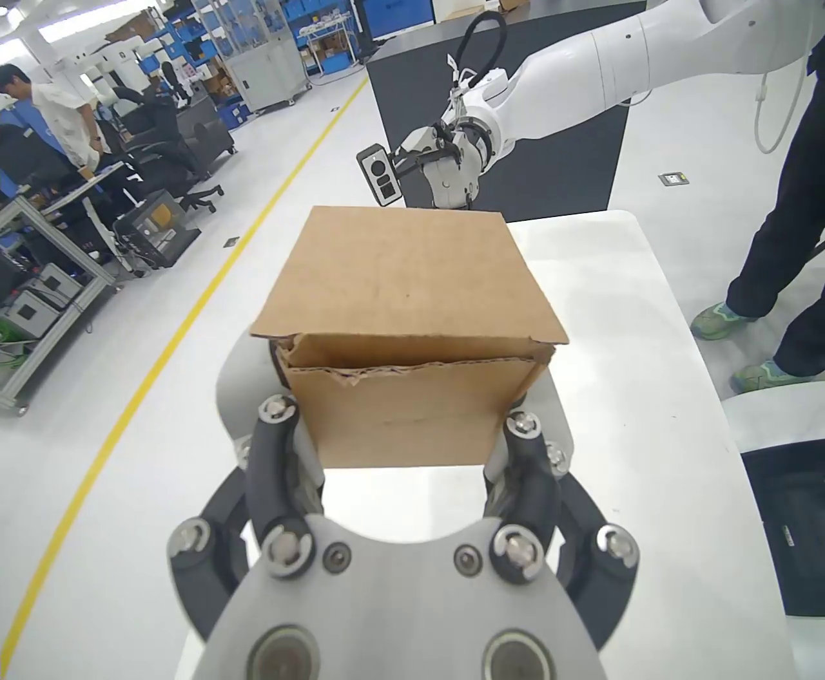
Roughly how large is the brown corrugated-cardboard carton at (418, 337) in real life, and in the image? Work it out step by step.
True size ≈ 7.9 cm
Opposite edges: (264, 337), (565, 337)
Size in the image = 565 - 264 = 301 px
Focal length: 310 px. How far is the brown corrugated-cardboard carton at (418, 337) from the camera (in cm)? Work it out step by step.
Depth = focal length · true size / size in the image = 310 · 7.9 / 301 = 8.1 cm
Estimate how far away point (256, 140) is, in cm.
405.3
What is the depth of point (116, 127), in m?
2.799
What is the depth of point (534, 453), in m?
0.080
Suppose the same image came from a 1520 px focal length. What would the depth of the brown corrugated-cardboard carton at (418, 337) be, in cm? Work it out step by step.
Depth = focal length · true size / size in the image = 1520 · 7.9 / 301 = 39.9 cm
